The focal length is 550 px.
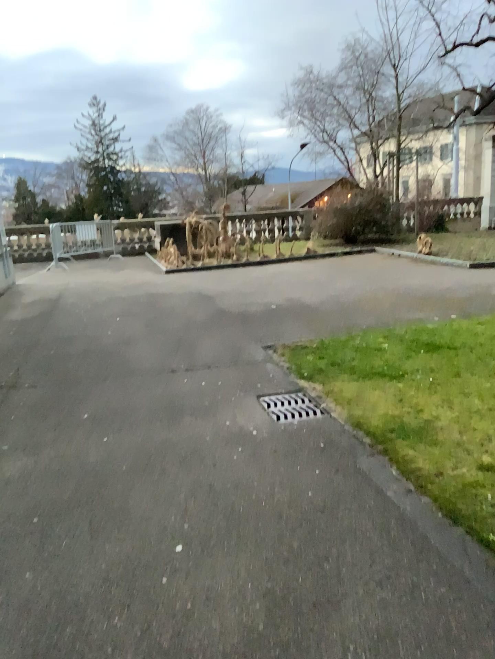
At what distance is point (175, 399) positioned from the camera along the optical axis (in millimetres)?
4258

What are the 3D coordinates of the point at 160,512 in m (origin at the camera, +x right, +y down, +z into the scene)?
(-0.43, 0.94, 2.71)

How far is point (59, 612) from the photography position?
2.08 m

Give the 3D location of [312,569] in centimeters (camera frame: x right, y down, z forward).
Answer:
(27, 101, 225)

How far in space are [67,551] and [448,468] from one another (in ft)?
6.41

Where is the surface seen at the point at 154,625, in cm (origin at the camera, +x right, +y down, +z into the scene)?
(-33, 110, 199)

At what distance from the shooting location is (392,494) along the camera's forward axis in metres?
2.76

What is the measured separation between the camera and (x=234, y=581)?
2.19 meters

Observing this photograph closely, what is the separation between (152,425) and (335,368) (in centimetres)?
175

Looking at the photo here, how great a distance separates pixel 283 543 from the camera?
242 centimetres

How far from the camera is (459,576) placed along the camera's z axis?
2.16 metres

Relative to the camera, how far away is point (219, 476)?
3.05 m

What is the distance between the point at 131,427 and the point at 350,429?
1.47 meters

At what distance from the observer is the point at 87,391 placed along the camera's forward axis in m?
4.46

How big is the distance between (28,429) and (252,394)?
1.65 metres

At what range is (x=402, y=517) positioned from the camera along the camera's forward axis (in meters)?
2.57

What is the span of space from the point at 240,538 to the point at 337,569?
1.53 ft

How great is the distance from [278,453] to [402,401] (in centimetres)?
111
